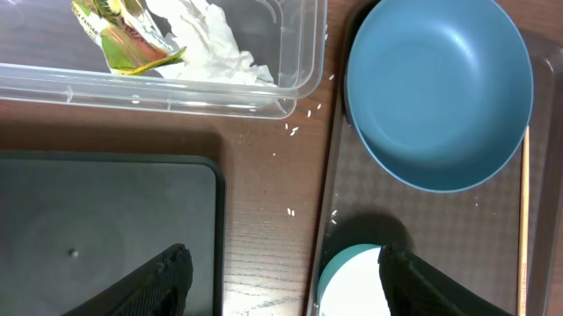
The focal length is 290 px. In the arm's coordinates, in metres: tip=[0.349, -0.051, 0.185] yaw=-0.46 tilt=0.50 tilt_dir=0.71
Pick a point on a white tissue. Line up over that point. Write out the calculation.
White tissue: at (215, 64)
Going straight down, the gripper lands at: (241, 192)
Error right in the picture ~ -0.025 m
Error up in the picture ~ 0.107 m
Picture right, in the arm's axes = (cos(yaw), sin(yaw)) = (cos(-0.46), sin(-0.46)) = (0.896, -0.444)
Picture up, in the arm's axes = (-sin(yaw), cos(yaw)) = (0.444, 0.896)
Move = error right * picture right + error up * picture up = -0.025 * (0.896, -0.444) + 0.107 * (0.444, 0.896) = (0.025, 0.107) m
Goal = tip + move = (0.349, -0.051) + (0.025, 0.107) = (0.374, 0.056) m
Distance to move = sqrt(0.025**2 + 0.107**2) = 0.110 m
Lined up to begin with (within 0.02 m)? 0.110 >= 0.02, so no
